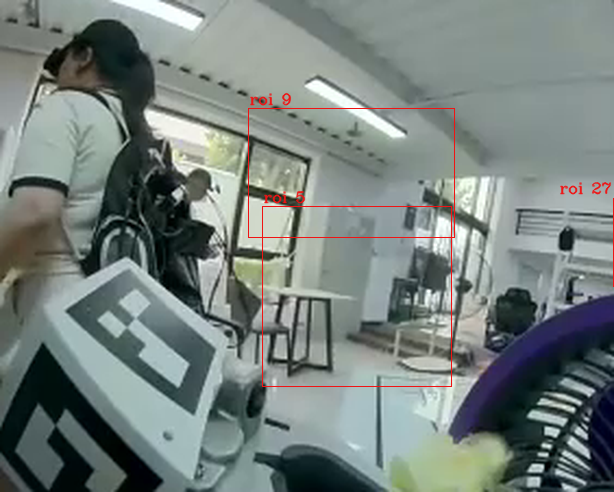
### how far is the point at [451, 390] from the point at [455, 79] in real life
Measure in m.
roughly 3.07 m

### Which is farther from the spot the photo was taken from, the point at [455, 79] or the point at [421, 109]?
Looks like the point at [421, 109].

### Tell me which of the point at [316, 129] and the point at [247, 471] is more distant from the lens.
The point at [316, 129] sits farther back.

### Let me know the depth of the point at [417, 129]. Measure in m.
Looks like 3.88 m.

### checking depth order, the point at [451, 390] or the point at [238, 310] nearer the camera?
It looks like the point at [451, 390] is nearer.

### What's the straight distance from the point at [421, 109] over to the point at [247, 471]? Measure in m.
Somewhere around 3.65 m.

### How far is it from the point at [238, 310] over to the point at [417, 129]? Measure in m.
approx 2.84 m

